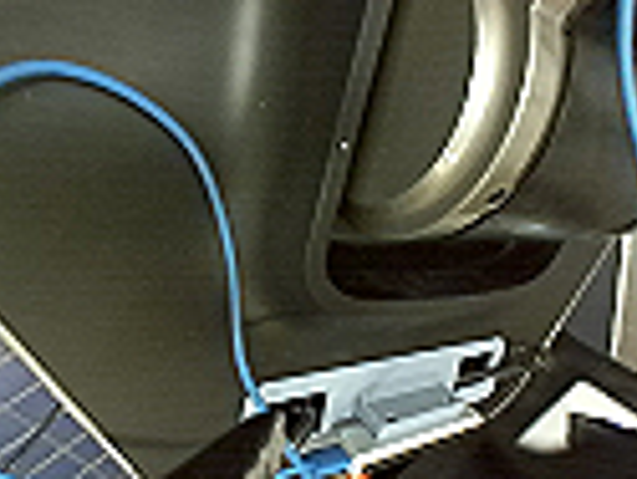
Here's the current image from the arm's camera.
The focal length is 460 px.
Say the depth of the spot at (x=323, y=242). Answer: 19.5cm
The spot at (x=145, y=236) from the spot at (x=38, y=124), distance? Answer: 5.2cm
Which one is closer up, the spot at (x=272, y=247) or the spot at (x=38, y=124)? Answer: the spot at (x=38, y=124)
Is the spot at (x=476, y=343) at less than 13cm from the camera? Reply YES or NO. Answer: NO
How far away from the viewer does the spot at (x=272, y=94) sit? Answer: 18.7cm
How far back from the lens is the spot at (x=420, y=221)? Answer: 17.0cm
